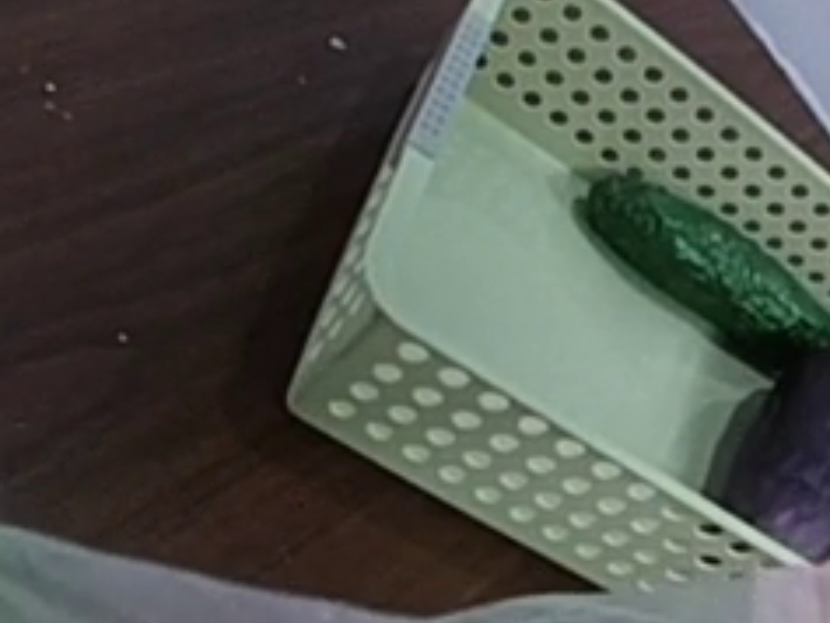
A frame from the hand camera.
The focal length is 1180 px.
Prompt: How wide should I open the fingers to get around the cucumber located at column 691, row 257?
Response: approx. 0.041 m

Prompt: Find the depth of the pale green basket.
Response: approx. 0.499 m

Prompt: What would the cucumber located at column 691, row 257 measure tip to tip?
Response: approx. 0.126 m

